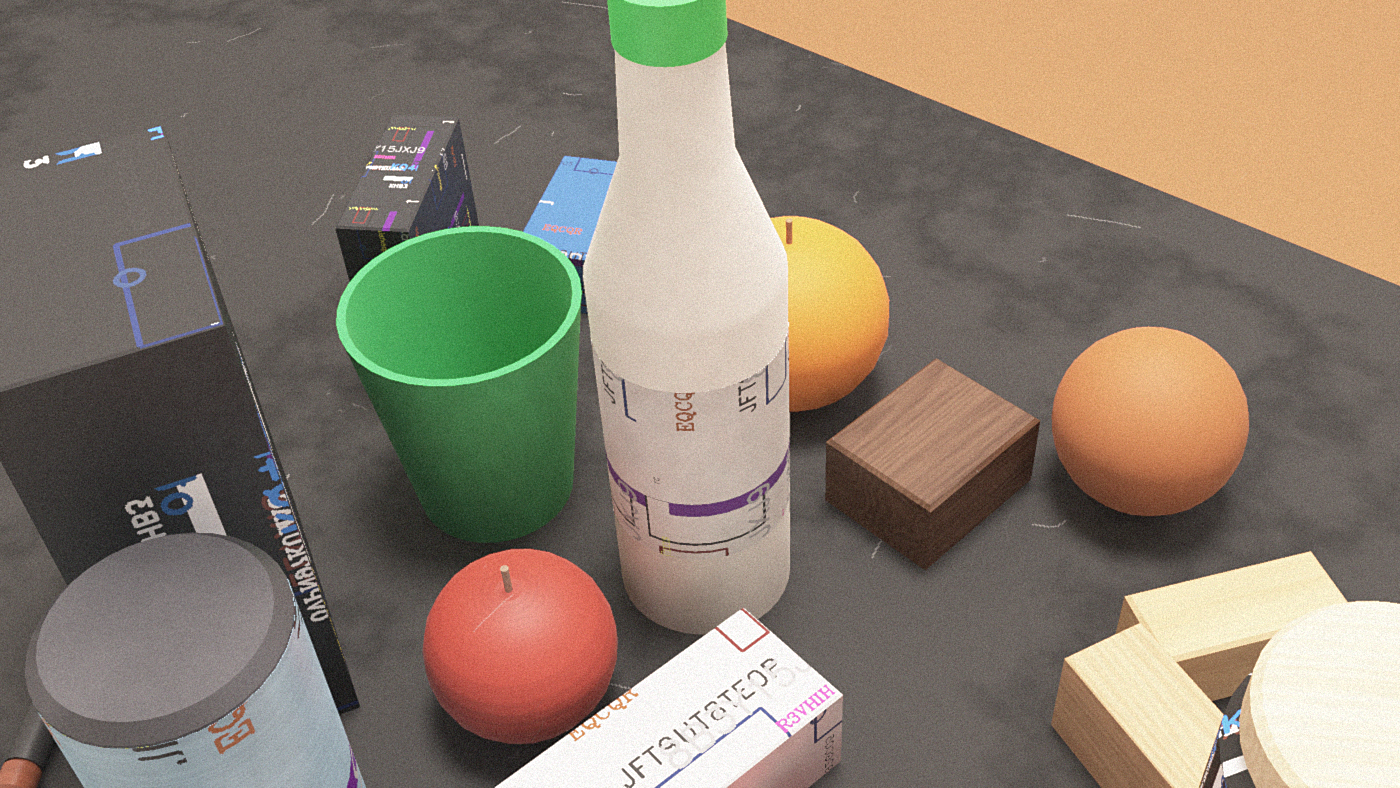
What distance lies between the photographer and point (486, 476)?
20.31 inches

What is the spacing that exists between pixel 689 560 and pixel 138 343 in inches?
7.42

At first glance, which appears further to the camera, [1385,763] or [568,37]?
[568,37]

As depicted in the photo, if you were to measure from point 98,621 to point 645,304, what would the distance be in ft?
0.536

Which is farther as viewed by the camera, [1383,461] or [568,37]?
[568,37]

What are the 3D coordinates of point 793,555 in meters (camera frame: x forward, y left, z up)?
(0.537, -0.033, -0.058)

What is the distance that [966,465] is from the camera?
51.9cm

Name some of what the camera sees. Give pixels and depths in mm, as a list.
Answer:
- bottle (689, 332): 418 mm
- box (134, 376): 380 mm

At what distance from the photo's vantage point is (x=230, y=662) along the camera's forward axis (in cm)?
36.4

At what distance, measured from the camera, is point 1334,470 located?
1.818ft

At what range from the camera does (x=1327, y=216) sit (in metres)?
1.788

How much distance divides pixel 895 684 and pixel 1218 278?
25.4 cm

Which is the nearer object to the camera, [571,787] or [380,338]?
[571,787]

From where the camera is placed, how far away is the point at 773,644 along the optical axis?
0.463 meters

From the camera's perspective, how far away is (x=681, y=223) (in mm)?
405

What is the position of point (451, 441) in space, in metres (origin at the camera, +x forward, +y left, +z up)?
(0.499, 0.083, -0.016)

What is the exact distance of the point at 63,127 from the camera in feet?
2.497

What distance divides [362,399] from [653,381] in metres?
0.212
